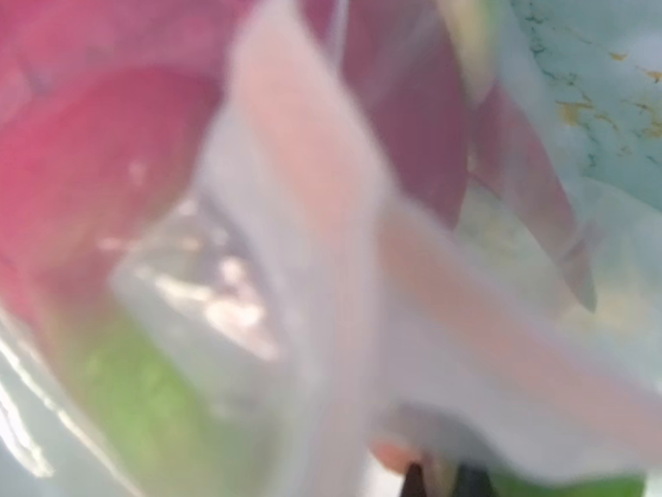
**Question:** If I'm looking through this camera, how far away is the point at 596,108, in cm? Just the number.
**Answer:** 13.9

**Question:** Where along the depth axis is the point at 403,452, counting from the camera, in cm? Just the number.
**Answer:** 10.6

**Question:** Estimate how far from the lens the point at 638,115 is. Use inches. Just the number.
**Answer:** 5.3

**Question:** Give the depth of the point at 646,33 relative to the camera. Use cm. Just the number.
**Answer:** 12.9

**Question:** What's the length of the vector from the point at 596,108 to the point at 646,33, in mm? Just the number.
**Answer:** 21

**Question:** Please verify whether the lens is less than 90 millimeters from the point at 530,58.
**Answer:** no

